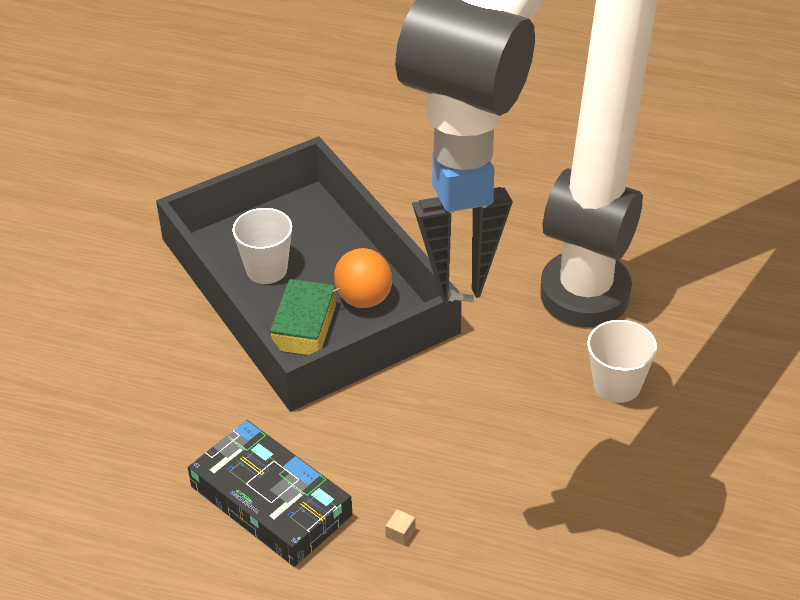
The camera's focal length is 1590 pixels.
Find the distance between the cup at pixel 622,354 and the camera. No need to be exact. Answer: Roughly 2.1 meters.
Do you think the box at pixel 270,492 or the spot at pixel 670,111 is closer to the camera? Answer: Pretty sure it's the box at pixel 270,492.
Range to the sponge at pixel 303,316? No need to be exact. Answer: Roughly 2.1 meters.
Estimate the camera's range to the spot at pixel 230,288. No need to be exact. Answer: Its depth is about 2.1 meters.
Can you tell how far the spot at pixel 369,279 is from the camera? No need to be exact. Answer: The depth is 2.1 meters.
